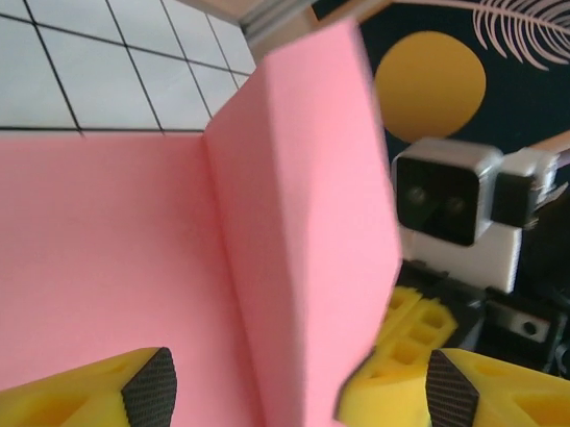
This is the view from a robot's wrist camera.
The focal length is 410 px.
Determine whether the surface at (65, 366) or the surface at (520, 343) is closer to the camera.
(a) the surface at (65, 366) (b) the surface at (520, 343)
-> b
Determine whether the surface at (361, 227) or the surface at (485, 19) is closer to the camera.
(a) the surface at (485, 19) (b) the surface at (361, 227)
-> b
Determine whether the surface at (504, 348) or the surface at (404, 330) is closer to the camera.
(a) the surface at (504, 348) (b) the surface at (404, 330)
-> b
How far apart are the surface at (361, 227) and the surface at (504, 348) in real space, point to point?
(a) 6 centimeters (b) 12 centimeters
-> b
